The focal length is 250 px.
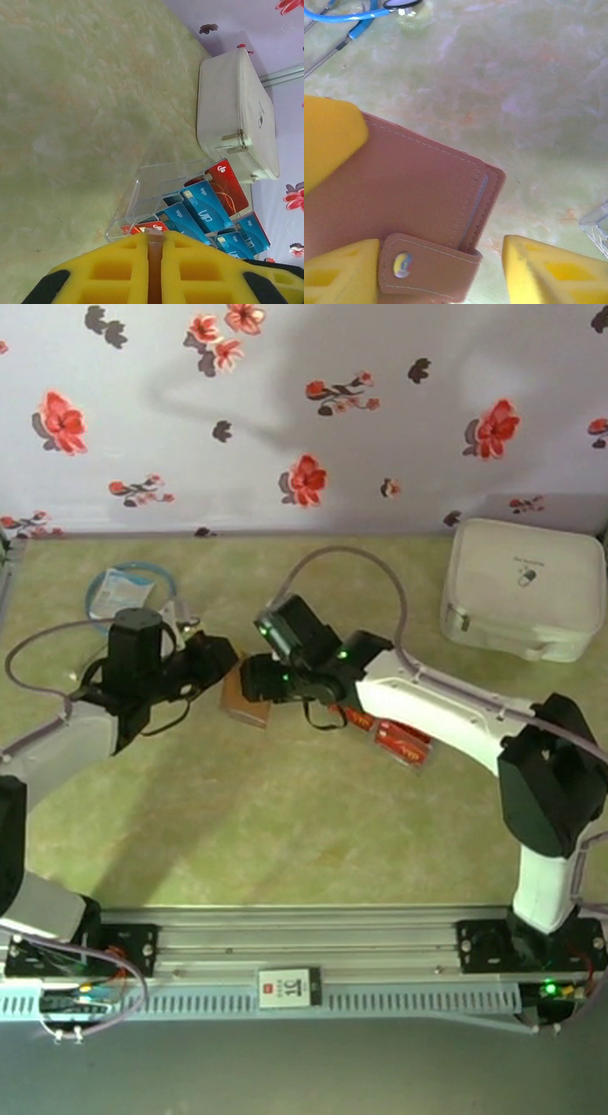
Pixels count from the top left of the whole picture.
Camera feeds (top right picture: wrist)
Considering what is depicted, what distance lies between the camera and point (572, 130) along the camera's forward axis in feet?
0.718

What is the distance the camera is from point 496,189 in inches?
4.26

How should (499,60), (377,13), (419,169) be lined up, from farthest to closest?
(377,13) → (499,60) → (419,169)

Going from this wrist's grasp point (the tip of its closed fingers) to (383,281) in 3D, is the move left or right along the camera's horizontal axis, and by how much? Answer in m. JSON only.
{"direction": "left", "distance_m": 0.021}

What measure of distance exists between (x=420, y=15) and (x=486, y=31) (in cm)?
8.1

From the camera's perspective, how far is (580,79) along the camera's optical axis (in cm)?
22.4

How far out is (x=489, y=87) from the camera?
0.244 m

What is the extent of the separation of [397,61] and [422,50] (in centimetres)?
3.1

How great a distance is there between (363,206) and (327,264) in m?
0.025

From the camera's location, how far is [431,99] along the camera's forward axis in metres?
0.257

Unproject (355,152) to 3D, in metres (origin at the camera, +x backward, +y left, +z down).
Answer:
(-0.090, 0.038, 0.000)

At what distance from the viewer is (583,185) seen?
210 mm

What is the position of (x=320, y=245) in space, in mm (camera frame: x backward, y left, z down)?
(-85, 49, 34)

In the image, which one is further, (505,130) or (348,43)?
(348,43)

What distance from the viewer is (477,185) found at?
10.6 centimetres

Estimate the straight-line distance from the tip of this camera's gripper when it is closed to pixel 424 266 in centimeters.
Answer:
1.1

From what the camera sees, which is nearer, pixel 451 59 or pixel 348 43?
pixel 451 59

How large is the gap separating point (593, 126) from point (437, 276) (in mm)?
184

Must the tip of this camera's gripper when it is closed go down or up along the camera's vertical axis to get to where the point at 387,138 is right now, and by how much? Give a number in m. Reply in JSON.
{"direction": "up", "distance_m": 0.042}

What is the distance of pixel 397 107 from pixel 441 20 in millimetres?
108

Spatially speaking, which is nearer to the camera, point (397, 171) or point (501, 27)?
point (397, 171)

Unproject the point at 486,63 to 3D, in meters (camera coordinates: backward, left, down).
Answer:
(-0.249, -0.030, -0.089)

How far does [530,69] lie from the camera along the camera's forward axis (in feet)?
0.775

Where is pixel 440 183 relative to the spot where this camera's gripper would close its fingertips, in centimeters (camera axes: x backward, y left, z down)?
(-0.9, 0.1, -2.4)

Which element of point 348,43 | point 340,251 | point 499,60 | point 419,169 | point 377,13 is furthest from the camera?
point 348,43

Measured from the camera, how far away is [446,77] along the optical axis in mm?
257
